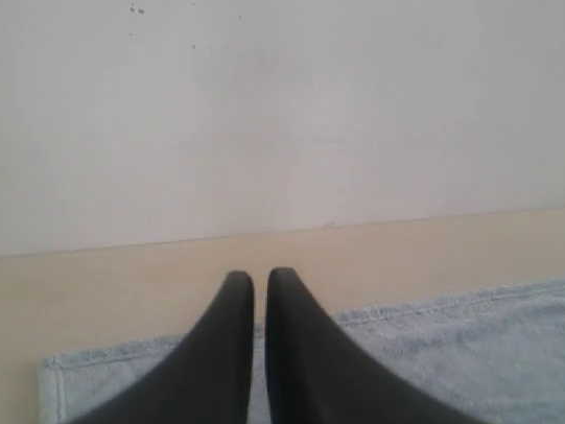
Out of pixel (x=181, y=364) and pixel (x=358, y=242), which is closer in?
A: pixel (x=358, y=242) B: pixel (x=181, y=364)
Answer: B
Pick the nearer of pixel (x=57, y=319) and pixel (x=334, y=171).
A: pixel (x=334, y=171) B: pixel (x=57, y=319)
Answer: B
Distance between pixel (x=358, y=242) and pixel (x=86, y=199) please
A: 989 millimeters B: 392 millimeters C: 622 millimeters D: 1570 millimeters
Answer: B
